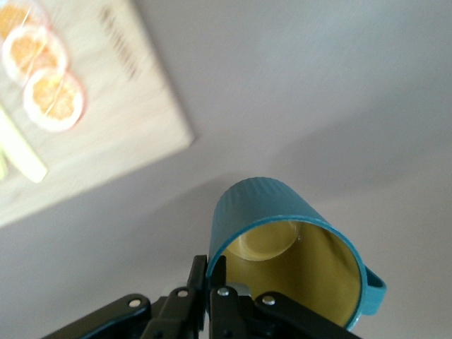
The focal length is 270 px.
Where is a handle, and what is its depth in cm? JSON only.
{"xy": [376, 289], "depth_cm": 15.2}
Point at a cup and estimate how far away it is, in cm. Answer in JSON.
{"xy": [280, 247], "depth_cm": 23.5}
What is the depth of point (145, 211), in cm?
33.2
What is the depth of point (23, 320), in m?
0.367
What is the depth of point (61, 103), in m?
0.284
